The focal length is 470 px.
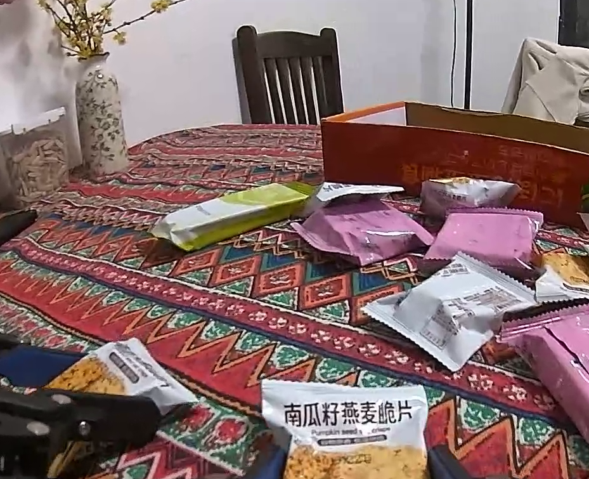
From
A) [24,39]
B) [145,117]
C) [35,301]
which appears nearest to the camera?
[35,301]

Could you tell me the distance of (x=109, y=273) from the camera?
1.121 ft

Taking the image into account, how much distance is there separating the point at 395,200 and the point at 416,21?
1.734m

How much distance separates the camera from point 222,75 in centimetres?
103.9

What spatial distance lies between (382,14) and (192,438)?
1.728 m

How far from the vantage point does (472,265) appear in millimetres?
256

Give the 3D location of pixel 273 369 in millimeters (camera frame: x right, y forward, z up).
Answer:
(-10, 214, -60)

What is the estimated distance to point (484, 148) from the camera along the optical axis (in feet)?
1.260

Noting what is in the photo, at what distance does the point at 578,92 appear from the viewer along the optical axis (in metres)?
1.102

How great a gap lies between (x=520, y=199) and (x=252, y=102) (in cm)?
81.3

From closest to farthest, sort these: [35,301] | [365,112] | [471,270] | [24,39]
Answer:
[471,270]
[35,301]
[365,112]
[24,39]

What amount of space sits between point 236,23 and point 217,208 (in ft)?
2.711

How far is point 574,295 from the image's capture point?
0.734 feet

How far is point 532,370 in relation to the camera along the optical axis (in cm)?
19.4

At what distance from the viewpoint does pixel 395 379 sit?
0.198 m

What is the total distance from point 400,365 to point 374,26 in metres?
1.609

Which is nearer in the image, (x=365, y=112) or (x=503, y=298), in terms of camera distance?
(x=503, y=298)

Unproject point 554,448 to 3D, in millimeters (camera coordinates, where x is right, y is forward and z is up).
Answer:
(99, 147, -77)

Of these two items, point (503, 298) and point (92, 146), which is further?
point (92, 146)

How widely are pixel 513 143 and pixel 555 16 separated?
1717 millimetres

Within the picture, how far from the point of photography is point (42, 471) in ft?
0.361

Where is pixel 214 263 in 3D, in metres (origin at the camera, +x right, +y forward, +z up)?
(-0.057, 0.334, -0.016)

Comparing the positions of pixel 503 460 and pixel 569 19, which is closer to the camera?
pixel 503 460
